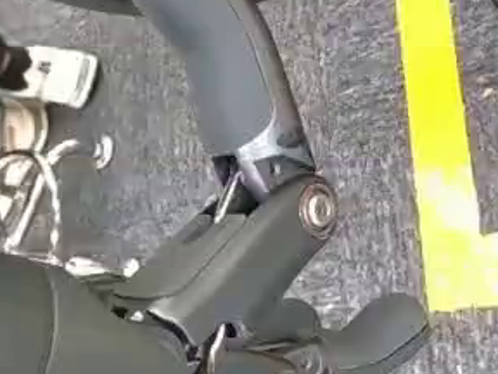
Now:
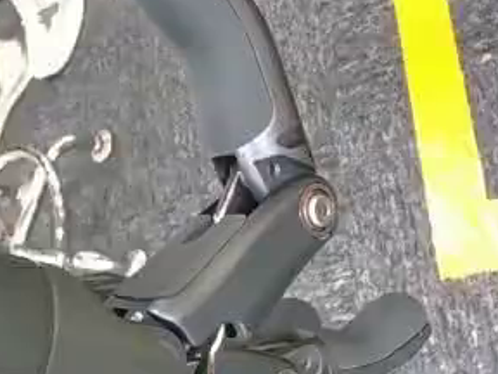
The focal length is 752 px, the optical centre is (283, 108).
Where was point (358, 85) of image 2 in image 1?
[359, 110]
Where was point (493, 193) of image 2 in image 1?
[486, 228]
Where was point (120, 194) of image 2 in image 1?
[117, 202]
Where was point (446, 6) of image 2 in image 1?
[452, 37]
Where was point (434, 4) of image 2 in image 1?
[440, 33]
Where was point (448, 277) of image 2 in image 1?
[437, 310]
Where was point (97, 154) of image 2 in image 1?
[97, 161]
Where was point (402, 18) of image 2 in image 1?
[406, 45]
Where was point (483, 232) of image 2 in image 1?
[474, 267]
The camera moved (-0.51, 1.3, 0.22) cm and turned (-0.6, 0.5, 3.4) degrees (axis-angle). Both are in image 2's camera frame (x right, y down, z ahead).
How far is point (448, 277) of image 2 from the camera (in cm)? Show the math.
In image 1: (437, 310)
Lens distortion: small
Without the rotation = (437, 310) rotated by (0.6, -0.5, -3.4) degrees = (441, 292)
Parallax in y = 292 - 277 = 15 px
Pixels from centre = 292 - 108 = 184 px
Depth = (focal length × move down - pixels from centre × move ahead) / parallax = (752 × 1.3 - 184 × 0.22) / 15 = (977.6 - 40.48) / 15 = 937.12 / 15 = 62.5 cm
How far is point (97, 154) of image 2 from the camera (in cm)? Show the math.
In image 1: (97, 161)
Lens distortion: small
Without the rotation = (97, 161) rotated by (0.6, -0.5, -3.4) degrees = (93, 164)
Parallax in y = 164 - 154 = 10 px
Pixels from centre = 164 - 108 = 56 px
Depth = (focal length × move down - pixels from centre × move ahead) / parallax = (752 × 1.3 - 56 × 0.22) / 10 = (977.6 - 12.32) / 10 = 965.28 / 10 = 96.5 cm
